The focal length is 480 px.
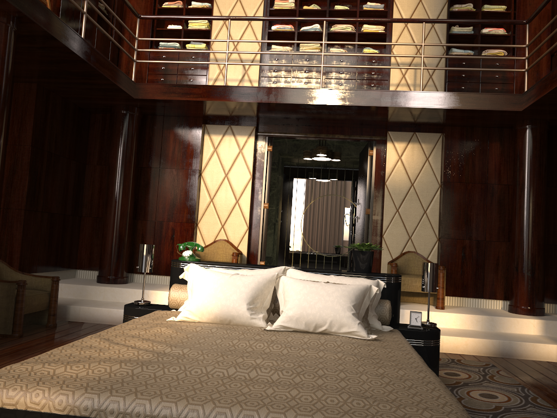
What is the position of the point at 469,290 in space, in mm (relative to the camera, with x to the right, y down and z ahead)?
(2016, 858, 5087)

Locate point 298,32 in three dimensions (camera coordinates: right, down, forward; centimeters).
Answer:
(24, -210, 574)

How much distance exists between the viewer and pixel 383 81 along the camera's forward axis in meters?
5.50

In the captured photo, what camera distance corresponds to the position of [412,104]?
4.65 m

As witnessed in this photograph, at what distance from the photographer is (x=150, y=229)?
5.49 metres

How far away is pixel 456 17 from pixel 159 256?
4443 mm

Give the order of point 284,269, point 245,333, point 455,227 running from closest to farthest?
point 245,333
point 284,269
point 455,227

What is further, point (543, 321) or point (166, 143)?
point (166, 143)

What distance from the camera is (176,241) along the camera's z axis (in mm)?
5449

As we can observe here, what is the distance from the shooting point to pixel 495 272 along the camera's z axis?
5074mm

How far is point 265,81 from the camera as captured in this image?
5.65 metres

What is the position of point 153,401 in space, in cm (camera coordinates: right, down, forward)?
(-34, 52, 131)

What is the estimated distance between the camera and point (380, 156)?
5.51 metres

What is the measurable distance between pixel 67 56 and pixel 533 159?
172 inches

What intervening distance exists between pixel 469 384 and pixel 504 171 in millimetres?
2836

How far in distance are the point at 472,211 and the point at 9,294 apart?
4.40 metres

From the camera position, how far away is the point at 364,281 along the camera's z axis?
9.41 ft

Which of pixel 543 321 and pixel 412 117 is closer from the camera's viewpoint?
pixel 543 321

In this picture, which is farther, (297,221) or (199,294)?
(297,221)

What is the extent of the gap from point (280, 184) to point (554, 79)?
4.09m

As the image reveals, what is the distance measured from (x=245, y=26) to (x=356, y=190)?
116 inches

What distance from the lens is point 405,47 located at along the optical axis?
5.45 meters

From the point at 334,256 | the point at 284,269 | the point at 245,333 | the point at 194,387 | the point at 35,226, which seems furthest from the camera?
the point at 334,256
